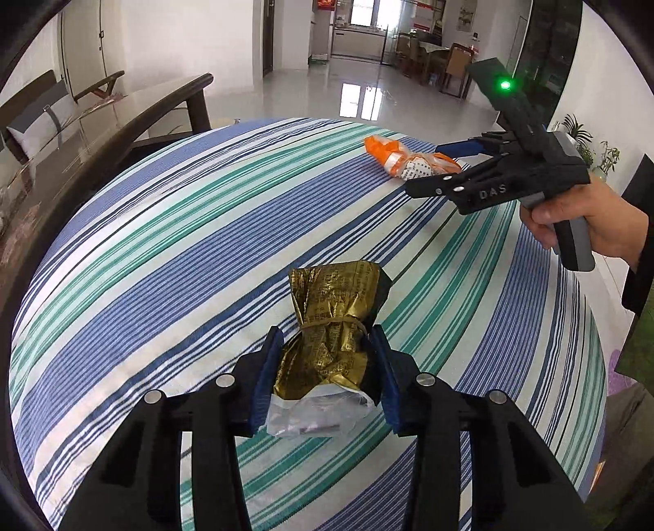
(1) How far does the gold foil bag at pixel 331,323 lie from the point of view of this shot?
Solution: 10.7 cm
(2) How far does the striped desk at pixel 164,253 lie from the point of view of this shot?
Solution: 17.1 cm
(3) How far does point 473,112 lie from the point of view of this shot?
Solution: 230.1 cm
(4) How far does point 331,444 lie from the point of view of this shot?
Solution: 11.0 cm
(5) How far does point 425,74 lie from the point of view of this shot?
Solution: 265.8 cm
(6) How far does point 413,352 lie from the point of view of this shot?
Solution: 14.4 cm
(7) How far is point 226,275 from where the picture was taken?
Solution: 16.4 cm
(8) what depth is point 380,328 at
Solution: 11.0 cm
